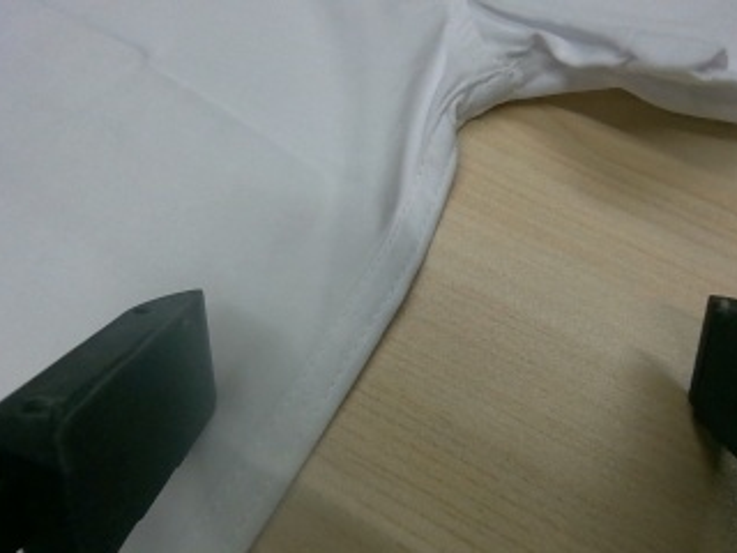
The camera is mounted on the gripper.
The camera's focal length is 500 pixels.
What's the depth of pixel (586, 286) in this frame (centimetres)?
10.5 cm
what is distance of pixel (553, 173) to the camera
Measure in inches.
4.7 in
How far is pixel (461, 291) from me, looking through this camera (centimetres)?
10.7 cm
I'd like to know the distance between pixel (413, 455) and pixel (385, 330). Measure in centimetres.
2.5 cm
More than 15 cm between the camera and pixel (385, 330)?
nope
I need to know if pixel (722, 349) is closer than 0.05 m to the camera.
nope
